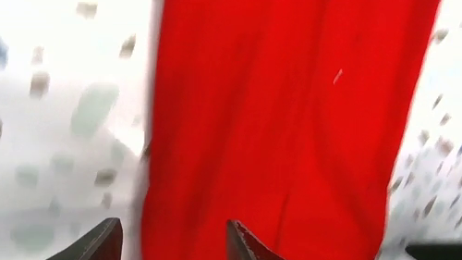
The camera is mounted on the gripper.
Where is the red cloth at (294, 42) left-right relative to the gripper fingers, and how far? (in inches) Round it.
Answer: Right 3 inches.
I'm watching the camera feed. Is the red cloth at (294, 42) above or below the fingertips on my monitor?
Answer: Above.
